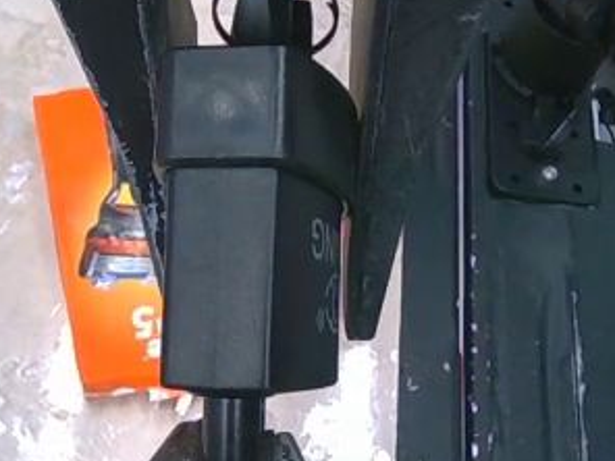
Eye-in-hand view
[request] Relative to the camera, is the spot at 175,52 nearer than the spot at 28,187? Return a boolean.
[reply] true
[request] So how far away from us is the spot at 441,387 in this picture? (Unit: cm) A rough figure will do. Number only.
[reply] 45
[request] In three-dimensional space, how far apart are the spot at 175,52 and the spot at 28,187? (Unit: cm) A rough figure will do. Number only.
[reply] 37
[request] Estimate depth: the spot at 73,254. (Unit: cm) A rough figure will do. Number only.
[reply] 42
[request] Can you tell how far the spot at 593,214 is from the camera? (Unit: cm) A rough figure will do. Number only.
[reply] 51
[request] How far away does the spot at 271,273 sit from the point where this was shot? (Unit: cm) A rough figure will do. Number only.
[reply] 11
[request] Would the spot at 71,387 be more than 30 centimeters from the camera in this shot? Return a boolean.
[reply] true
